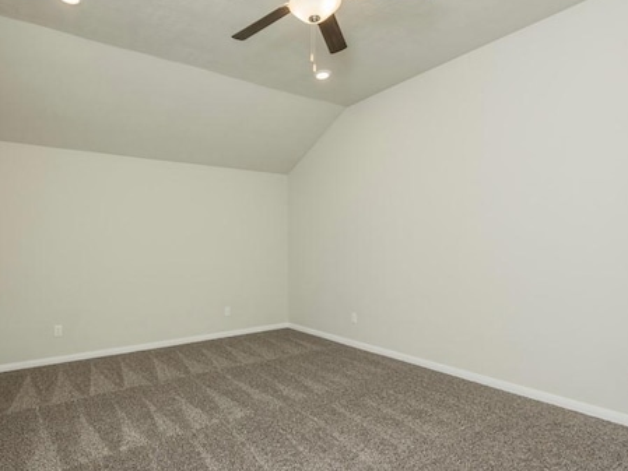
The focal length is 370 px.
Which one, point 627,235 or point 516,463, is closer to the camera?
point 516,463

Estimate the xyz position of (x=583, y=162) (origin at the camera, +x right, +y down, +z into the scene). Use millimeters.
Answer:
(1905, -515, 2918)

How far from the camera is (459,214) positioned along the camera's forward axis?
3590 millimetres

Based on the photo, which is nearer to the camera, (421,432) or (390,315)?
(421,432)

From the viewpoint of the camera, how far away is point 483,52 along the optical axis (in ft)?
11.3

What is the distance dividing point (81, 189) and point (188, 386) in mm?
2497

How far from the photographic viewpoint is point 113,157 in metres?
4.04

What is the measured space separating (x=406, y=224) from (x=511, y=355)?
1.50m

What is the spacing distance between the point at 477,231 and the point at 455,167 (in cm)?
64

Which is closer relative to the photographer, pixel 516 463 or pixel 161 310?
pixel 516 463

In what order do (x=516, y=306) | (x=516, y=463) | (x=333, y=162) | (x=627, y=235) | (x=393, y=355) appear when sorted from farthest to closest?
(x=333, y=162), (x=393, y=355), (x=516, y=306), (x=627, y=235), (x=516, y=463)

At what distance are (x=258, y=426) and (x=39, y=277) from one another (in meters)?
2.87

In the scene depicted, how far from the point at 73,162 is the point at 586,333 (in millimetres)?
4927

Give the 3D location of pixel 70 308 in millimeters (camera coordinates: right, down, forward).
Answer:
(-2674, 798, 3667)

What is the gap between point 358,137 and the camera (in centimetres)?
452

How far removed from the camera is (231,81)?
3726mm

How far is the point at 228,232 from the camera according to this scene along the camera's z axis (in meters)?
4.97

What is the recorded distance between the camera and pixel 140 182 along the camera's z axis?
4234 millimetres

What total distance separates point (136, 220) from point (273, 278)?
213 centimetres

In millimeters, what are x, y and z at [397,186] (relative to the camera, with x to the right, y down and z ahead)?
(863, -517, 4080)

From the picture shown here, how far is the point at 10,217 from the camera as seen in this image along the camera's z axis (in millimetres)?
3359

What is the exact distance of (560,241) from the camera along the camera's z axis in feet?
9.85

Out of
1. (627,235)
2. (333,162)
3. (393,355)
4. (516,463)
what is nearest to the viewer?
(516,463)
